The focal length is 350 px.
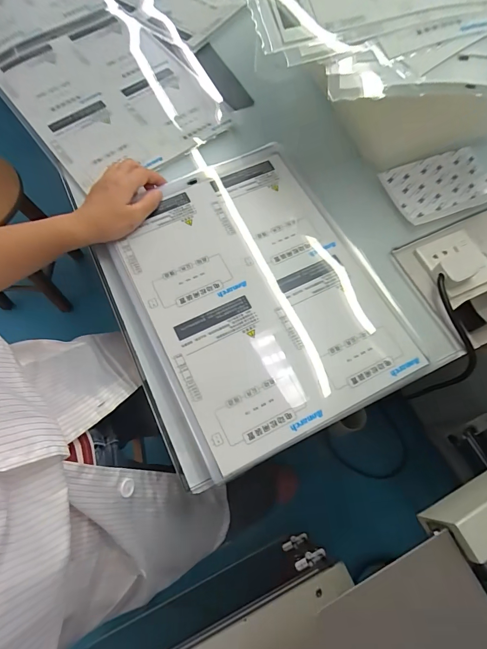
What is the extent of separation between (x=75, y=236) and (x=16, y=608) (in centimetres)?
38.5

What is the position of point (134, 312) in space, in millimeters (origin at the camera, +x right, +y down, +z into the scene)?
(-139, -15, 448)

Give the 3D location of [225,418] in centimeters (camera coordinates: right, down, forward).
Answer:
(-2.1, 10.4, 38.9)

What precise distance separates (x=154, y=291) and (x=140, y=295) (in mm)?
18

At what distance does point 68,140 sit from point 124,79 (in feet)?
0.585

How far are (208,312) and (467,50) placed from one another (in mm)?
413

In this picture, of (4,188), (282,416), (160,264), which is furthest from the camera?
(4,188)

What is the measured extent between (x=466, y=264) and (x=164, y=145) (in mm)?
492

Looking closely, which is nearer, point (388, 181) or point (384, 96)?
point (384, 96)

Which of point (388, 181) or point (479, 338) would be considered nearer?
point (479, 338)

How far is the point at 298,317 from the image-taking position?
1.437 ft

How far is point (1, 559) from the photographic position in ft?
0.743

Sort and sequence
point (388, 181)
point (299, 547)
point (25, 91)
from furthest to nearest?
point (299, 547) → point (25, 91) → point (388, 181)

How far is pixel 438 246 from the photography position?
1.746 ft

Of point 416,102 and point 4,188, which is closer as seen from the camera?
point 416,102

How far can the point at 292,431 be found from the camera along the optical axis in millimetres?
386

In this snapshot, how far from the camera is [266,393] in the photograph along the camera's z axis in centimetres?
40.1

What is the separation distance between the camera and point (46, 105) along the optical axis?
636 millimetres

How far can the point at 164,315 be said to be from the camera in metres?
0.436

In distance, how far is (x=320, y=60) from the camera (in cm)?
42.1

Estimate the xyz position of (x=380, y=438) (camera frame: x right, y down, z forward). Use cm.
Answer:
(45.3, 37.9, 117.4)

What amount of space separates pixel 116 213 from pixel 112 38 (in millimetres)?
495

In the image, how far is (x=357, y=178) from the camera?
64.1 cm
